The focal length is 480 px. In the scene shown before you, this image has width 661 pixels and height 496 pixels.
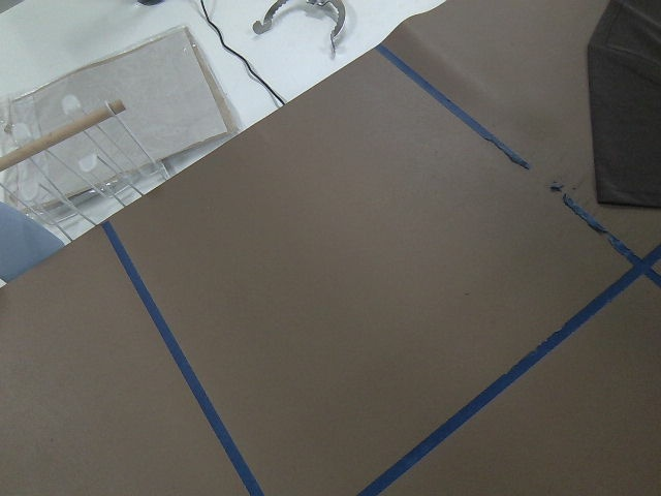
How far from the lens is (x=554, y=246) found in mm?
467

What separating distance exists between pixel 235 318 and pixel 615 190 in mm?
402

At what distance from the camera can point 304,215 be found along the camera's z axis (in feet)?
1.714

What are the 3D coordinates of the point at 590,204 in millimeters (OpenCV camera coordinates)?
(260, -47, 481)

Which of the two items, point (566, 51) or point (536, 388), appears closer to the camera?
point (536, 388)

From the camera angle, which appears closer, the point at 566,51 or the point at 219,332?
the point at 219,332

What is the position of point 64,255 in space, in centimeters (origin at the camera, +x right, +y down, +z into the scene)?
(-30.2, 0.6, 54.4)

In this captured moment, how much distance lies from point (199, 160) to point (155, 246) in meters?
0.118

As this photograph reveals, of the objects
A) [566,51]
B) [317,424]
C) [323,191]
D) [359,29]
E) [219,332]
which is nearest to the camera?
[317,424]

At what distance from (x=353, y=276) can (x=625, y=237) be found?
0.264m

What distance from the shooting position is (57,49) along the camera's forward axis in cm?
86.7

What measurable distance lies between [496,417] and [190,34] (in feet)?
2.495

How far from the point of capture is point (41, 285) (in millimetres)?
531

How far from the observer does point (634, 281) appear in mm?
442

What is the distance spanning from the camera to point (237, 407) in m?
0.444

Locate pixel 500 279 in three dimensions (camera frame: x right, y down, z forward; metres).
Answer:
(0.162, 0.028, 0.461)

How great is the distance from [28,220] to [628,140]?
0.678 metres

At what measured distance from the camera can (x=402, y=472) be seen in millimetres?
401

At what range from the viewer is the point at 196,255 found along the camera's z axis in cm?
52.0

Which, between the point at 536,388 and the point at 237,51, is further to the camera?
the point at 237,51

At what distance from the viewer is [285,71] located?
76.2 centimetres

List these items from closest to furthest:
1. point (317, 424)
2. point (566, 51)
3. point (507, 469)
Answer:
point (507, 469), point (317, 424), point (566, 51)

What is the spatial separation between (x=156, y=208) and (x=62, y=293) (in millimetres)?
136
